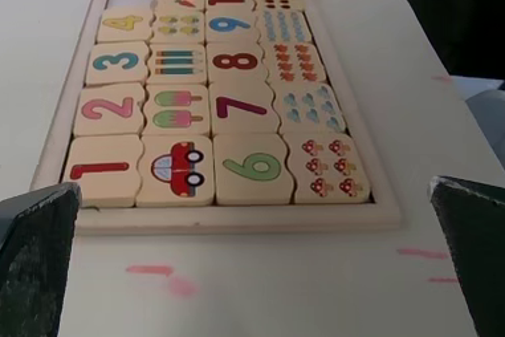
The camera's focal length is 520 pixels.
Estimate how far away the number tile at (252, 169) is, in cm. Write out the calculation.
Physical span ≈ 2.7 cm
Edge pixels: (215, 169), (286, 169)
Span in the image = 286 - 215 = 71 px
Distance from the camera = focal length × physical span / span in the image = 520 × 2.7 / 71 = 19.8 cm
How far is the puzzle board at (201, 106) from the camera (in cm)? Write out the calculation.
Physical span ≈ 13.2 cm
Edge pixels: (57, 106), (358, 106)
Span in the image = 358 - 57 = 301 px
Distance from the camera = focal length × physical span / span in the image = 520 × 13.2 / 301 = 22.8 cm
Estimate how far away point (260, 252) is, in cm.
17.0
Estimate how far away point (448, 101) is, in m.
0.240
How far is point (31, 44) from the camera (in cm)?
26.7
